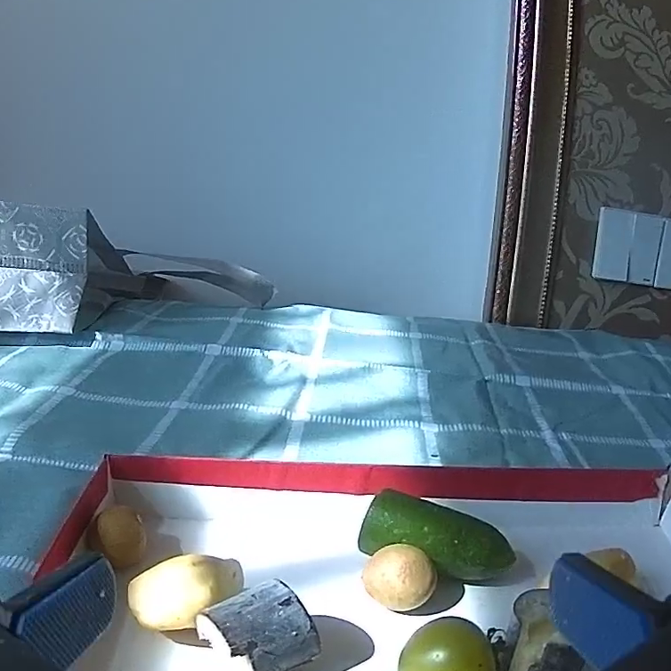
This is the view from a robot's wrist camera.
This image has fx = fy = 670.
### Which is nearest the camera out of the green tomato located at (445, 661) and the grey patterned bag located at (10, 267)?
The green tomato.

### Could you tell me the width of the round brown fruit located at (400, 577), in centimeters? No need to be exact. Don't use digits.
Three centimetres.

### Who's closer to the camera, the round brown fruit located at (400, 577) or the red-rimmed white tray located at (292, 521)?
The round brown fruit.

